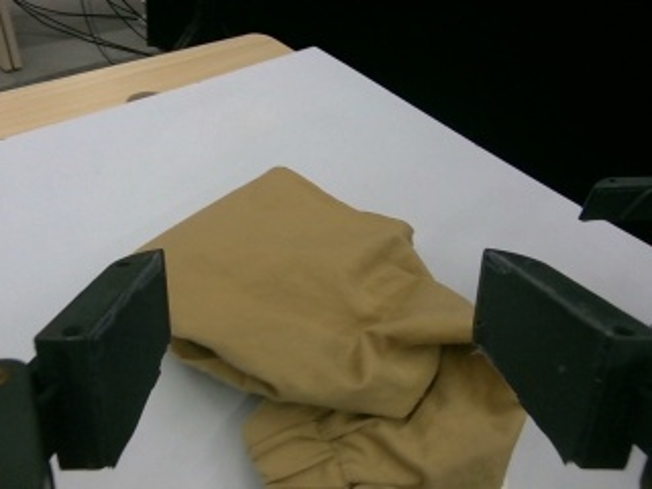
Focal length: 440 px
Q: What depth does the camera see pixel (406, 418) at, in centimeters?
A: 21.1 cm
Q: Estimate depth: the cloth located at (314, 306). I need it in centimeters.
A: 25.3 cm
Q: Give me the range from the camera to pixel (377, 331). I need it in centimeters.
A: 20.7 cm
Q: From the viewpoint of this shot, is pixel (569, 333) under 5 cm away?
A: no
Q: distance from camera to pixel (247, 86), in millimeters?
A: 486 mm
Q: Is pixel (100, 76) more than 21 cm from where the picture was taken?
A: yes
